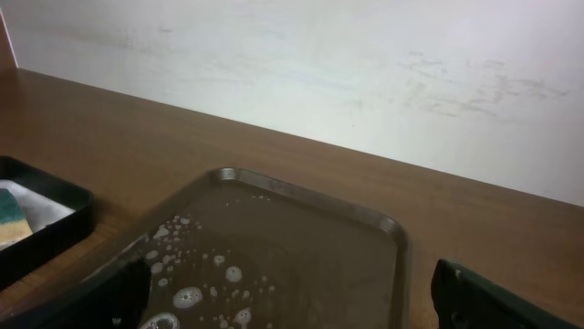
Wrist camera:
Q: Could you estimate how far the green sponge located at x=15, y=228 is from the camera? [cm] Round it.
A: 30 centimetres
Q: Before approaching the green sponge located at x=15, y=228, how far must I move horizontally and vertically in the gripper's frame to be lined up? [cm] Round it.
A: Left by 28 centimetres and down by 11 centimetres
